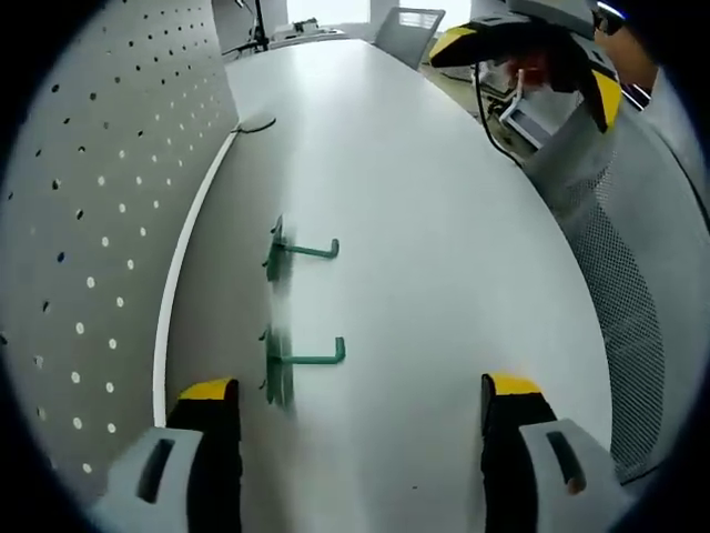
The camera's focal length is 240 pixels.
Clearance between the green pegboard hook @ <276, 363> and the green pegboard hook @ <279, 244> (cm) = 3.1 cm
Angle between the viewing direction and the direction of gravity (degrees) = 30 deg
